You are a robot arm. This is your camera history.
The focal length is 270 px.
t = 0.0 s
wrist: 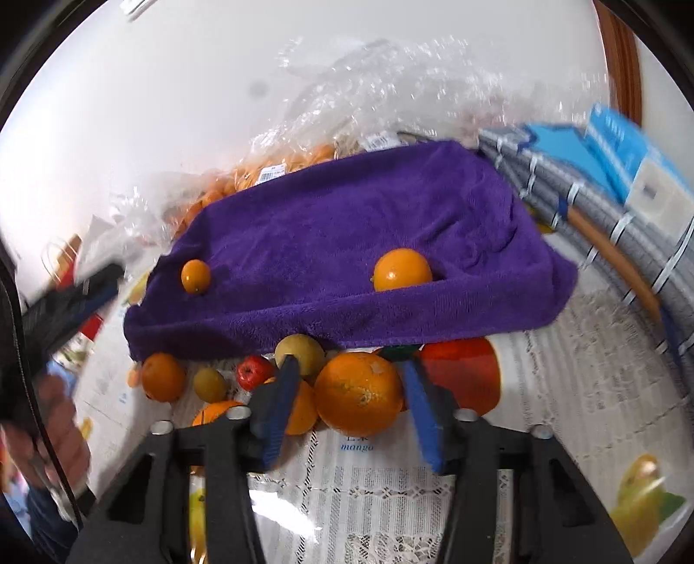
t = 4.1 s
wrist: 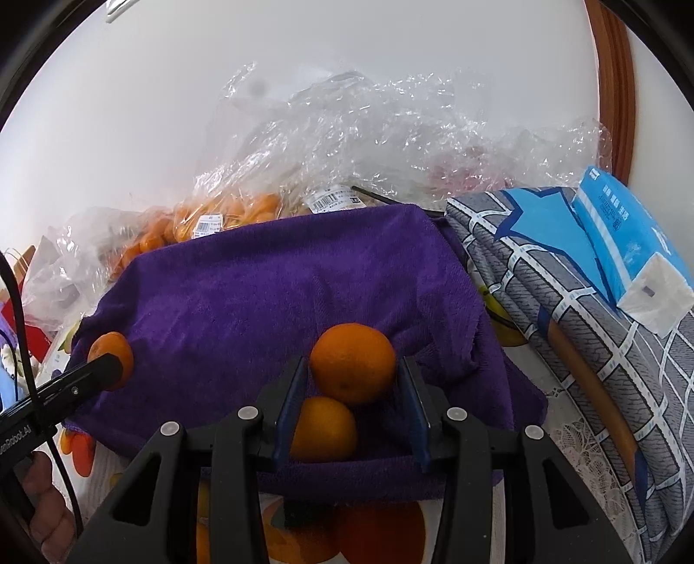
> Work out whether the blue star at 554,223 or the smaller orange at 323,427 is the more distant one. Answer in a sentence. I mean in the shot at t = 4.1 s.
The blue star is further.
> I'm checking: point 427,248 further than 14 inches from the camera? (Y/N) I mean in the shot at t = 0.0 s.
N.
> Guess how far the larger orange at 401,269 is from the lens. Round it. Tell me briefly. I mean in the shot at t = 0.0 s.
6 inches.
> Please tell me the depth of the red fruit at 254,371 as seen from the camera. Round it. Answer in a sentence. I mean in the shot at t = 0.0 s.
It's roughly 6 inches from the lens.
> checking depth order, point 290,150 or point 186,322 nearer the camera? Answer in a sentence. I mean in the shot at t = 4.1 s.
Point 186,322 is nearer the lens.
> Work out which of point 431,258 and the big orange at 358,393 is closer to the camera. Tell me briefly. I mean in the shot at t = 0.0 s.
Going with the big orange at 358,393.
